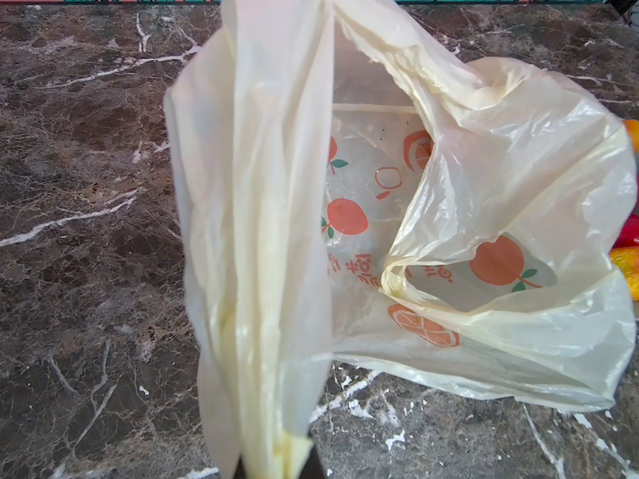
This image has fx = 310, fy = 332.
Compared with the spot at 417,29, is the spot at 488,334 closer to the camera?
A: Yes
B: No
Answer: B
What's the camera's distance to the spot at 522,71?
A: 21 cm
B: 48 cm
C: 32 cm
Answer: A
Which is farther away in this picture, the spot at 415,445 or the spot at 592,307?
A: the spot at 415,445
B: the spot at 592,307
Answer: A
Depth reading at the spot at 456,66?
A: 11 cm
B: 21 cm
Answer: B
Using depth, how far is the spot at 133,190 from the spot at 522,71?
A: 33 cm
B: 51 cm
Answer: A
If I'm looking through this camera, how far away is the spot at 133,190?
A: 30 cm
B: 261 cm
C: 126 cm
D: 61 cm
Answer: A
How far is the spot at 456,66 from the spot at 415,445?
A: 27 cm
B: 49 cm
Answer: A
